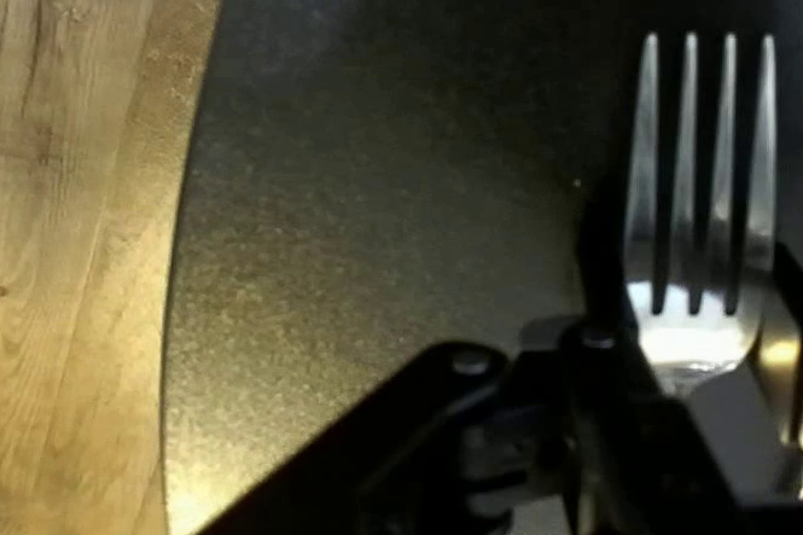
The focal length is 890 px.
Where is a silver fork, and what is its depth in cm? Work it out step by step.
Position in the image: (697, 323)
Endpoints: (626, 213), (775, 216)
Apparent size = √((775 − 626)² + (216 − 213)²) = 149 px
Physical size ≈ 2.5 cm
Distance from the camera = focal length × physical size / apparent size = 890 × 2.5 / 149 = 14.9 cm
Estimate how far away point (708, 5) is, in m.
0.144
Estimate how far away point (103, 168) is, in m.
1.002
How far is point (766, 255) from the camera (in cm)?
15.2
